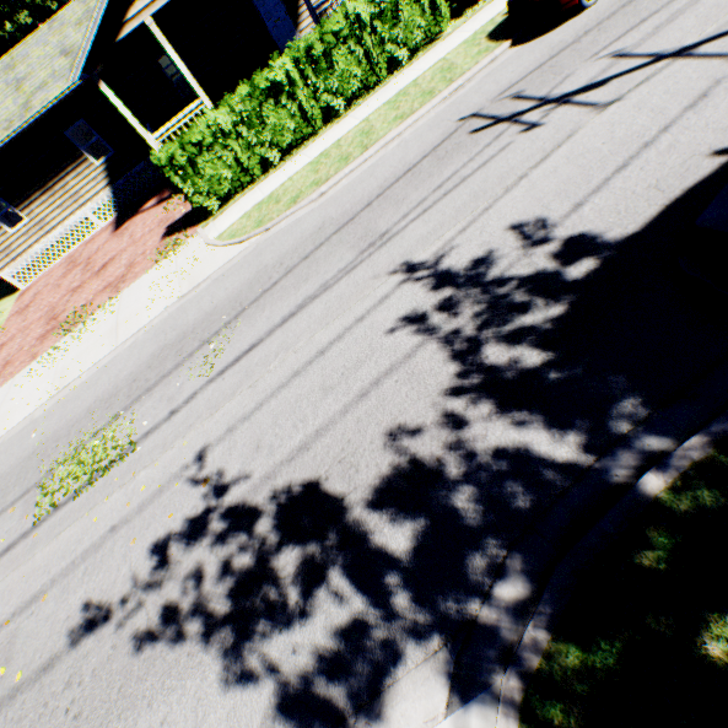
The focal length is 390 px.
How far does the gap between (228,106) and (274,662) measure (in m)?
12.7

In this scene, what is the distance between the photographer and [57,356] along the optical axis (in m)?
11.6

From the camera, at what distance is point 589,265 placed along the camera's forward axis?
474cm

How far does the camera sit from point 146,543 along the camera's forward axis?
5550 mm

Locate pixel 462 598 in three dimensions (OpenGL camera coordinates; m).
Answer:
(0.85, -2.01, -3.39)

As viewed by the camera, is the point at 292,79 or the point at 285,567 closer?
the point at 285,567

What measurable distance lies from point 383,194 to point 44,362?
36.5 ft

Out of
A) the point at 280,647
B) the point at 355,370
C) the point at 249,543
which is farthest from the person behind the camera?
the point at 355,370

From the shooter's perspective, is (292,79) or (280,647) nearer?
(280,647)

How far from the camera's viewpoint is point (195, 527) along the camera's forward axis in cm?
529

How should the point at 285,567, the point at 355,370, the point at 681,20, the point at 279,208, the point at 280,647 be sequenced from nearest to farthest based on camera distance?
the point at 280,647 → the point at 285,567 → the point at 355,370 → the point at 681,20 → the point at 279,208

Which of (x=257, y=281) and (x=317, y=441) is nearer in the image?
(x=317, y=441)

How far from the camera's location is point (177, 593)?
4.82m

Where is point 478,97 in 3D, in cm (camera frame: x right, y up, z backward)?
(256, 596, -868)

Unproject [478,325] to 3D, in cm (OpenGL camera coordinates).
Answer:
(147, 49, -501)

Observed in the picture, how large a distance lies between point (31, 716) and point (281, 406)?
465cm

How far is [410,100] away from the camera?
10134mm

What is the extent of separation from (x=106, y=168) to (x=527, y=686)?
23145 mm

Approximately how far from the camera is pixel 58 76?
15.9m

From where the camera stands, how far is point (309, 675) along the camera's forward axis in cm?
361

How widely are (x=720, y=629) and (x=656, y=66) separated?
799 cm

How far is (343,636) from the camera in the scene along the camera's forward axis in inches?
144

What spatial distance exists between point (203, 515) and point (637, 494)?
4994mm
